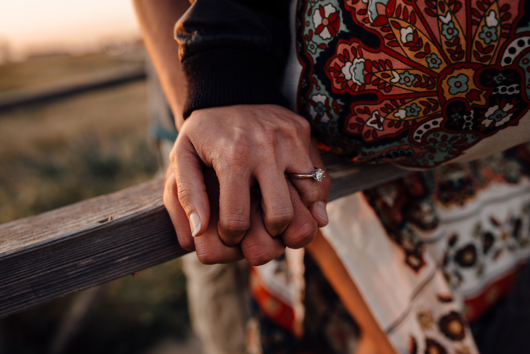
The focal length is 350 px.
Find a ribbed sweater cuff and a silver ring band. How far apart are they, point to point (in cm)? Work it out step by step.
Ribbed sweater cuff: pixel (231, 79), depth ~ 24.5 cm
Silver ring band: pixel (310, 175), depth ~ 22.6 cm
Difference across the image ~ 8.5 cm
Depth difference = 24.5 - 22.6 = 1.9 cm
Straight-line distance = sqrt(difference across the image**2 + depth difference**2) = sqrt(8.5**2 + 1.9**2) = 8.7 cm
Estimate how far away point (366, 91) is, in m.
0.238
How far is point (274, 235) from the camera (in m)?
0.224
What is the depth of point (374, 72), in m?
0.232
